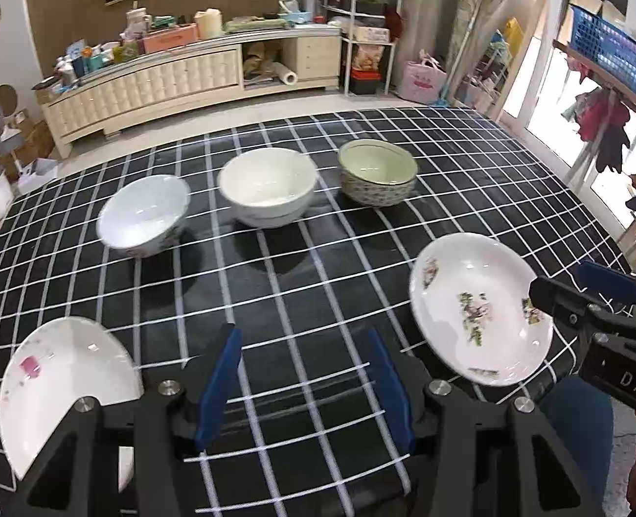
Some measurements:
Is pixel (156, 417) farther from the camera than pixel (395, 500)?
A. No
B. Yes
Answer: A
I want to know how far pixel (485, 93) is from the camera.
A. 106.3 in
B. 71.8 in
C. 48.5 in
Answer: B
How far is pixel (191, 48) from me, looking through this camera?
A. 44.2 in
B. 27.8 in
C. 17.4 in
D. 11.0 in
Answer: A
As seen in the photo, which lies farther from the camera: pixel (332, 123) or pixel (210, 184)?
A. pixel (210, 184)
B. pixel (332, 123)
Answer: B
